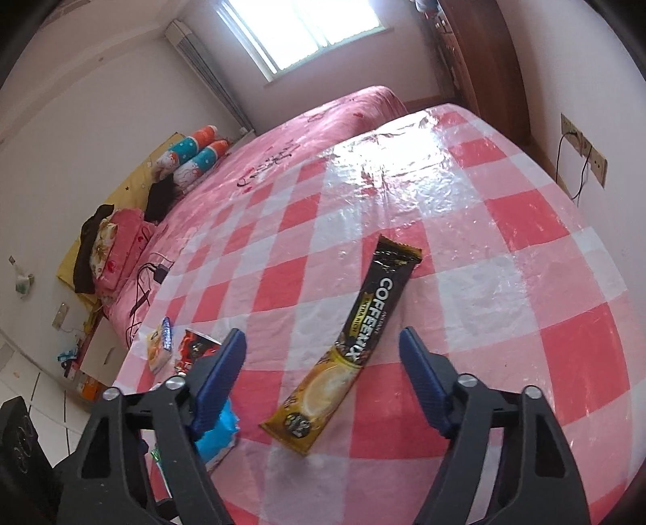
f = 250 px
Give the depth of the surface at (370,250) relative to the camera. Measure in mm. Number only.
202

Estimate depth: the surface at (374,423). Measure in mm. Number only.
114

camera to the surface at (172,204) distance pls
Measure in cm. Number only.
179.1

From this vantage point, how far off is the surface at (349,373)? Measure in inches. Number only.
5.3

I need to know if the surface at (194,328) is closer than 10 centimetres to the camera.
no

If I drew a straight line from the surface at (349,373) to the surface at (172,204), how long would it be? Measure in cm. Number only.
220.5

